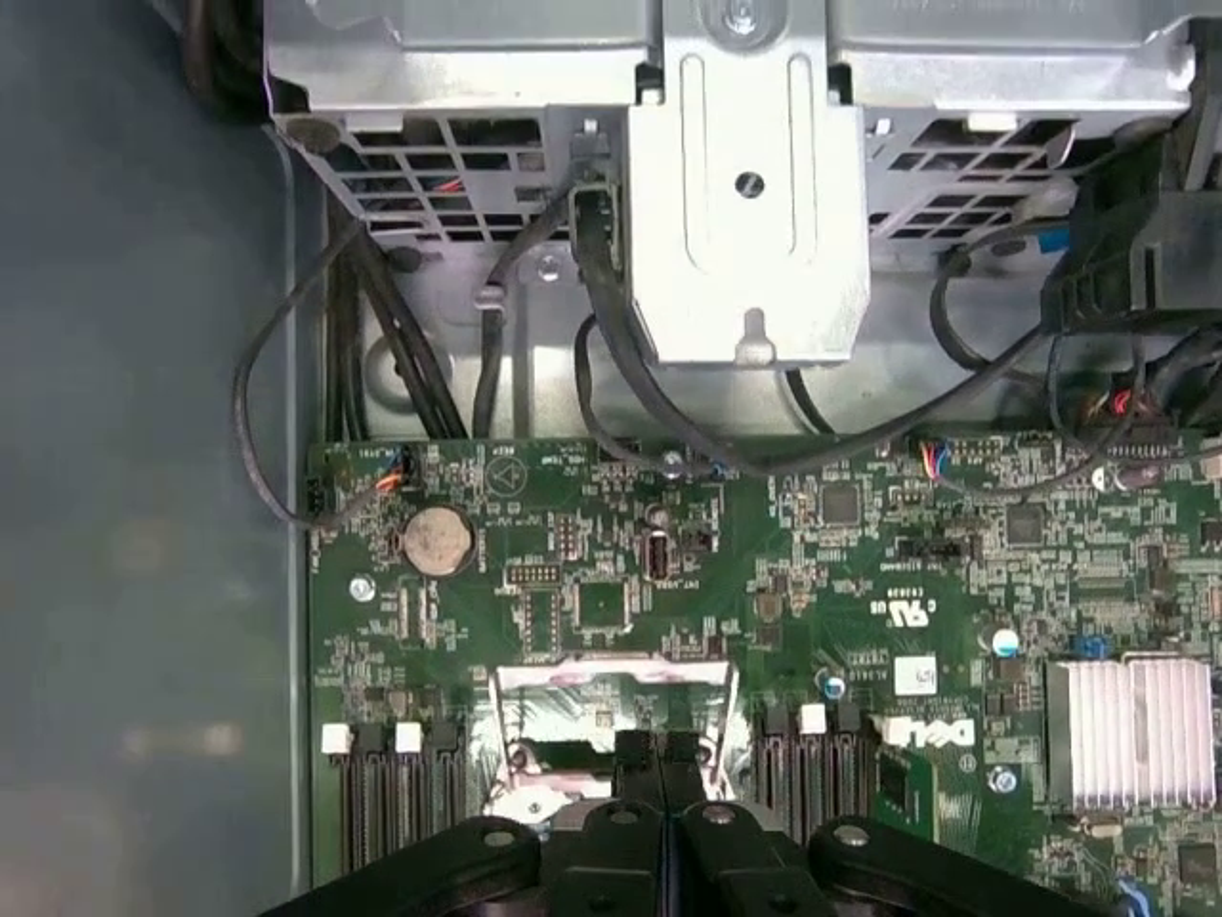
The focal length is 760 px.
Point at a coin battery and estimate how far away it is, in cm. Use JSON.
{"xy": [436, 541], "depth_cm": 22.3}
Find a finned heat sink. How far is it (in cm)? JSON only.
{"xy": [1135, 728], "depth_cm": 22.4}
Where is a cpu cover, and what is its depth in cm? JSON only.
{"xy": [611, 677], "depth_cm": 22.3}
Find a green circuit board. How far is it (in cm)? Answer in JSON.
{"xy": [571, 574], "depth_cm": 23.0}
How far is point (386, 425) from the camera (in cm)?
24.6
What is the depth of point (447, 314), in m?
0.25
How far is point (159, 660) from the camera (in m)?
0.15
